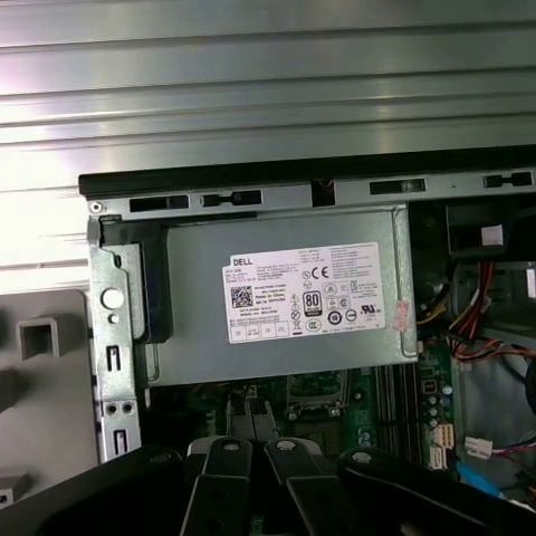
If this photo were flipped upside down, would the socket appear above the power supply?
yes

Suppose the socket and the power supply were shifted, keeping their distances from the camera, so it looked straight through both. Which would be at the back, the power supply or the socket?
the socket

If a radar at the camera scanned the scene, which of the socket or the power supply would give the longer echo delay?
the socket

